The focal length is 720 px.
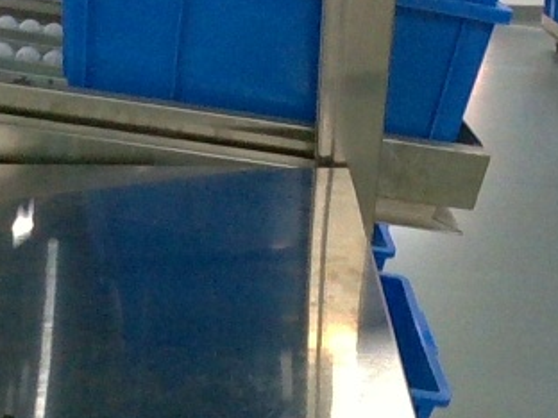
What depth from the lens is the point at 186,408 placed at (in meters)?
0.408

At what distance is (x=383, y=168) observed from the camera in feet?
2.661

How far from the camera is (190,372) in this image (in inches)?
17.27

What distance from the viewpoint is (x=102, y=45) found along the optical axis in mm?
799

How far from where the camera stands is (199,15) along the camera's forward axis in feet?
2.567

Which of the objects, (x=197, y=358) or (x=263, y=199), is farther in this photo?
(x=263, y=199)

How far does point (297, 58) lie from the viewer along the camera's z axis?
2.622ft

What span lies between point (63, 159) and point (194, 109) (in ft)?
0.490

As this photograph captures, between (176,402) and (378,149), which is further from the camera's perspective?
(378,149)

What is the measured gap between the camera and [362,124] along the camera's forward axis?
0.732 m

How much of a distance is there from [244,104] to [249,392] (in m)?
0.461

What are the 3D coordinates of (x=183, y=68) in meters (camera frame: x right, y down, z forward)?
(-0.108, -0.155, 0.809)

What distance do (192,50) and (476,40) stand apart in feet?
0.993

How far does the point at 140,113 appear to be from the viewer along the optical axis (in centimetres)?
77.4

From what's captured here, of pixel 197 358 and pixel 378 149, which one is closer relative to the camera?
pixel 197 358

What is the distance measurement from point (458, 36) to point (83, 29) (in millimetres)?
403

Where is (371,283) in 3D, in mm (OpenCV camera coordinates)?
(69, 57, 548)

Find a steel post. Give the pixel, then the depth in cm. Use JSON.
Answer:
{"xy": [360, 11], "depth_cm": 68.5}
